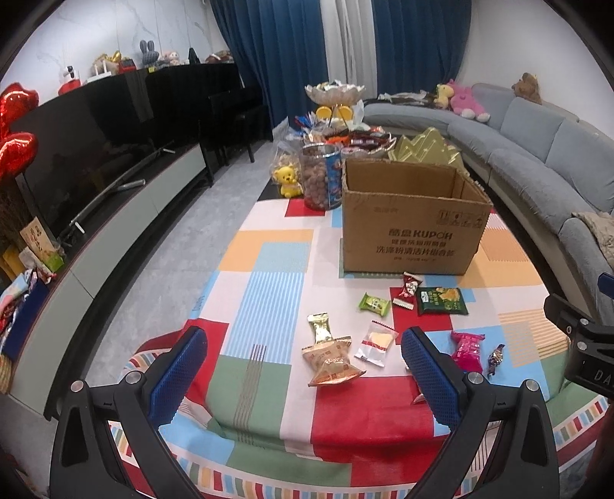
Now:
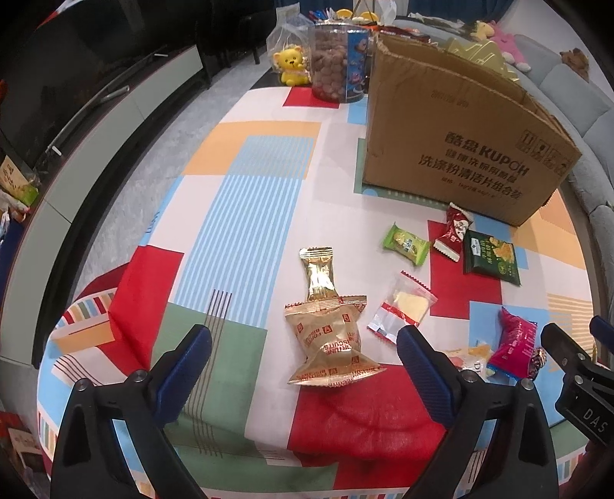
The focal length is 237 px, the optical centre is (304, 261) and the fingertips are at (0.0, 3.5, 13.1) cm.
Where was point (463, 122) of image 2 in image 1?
[397, 220]
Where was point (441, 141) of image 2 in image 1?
[387, 236]
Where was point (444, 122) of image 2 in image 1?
[385, 224]
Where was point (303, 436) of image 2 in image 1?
[321, 430]
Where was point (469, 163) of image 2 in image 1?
[408, 244]
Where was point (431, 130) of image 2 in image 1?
[379, 230]
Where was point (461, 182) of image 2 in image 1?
[408, 257]
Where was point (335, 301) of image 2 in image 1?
[332, 342]
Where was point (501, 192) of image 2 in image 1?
[438, 255]
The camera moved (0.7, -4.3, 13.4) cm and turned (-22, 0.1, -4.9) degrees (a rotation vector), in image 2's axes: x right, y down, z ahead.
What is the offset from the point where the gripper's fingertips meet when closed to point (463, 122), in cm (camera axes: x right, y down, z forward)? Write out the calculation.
Same point in image 1: (397, 220)
Lens distortion: too large to triangulate
Depth ≈ 14.0 cm
Right of the camera ≈ 13.5 cm
Down from the camera ≈ -11.7 cm
Offset = (right, down, depth) - fingertips = (13.5, -11.7, 14.0) - (0.0, 3.5, 13.1) = (13.5, -15.2, 0.9) cm
If I closed now, would that point be between the fingertips? no
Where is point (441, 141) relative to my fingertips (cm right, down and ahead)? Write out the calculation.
Same point in image 1: (387, 236)
Lens distortion: too large to triangulate
Depth ≈ 16.7 cm
Right of the camera ≈ 12.4 cm
Down from the camera ≈ -10.8 cm
Offset = (right, down, depth) - fingertips = (12.4, -10.8, 16.7) - (0.0, 3.5, 13.1) = (12.4, -14.3, 3.6) cm
If I closed now, would that point be between the fingertips? no
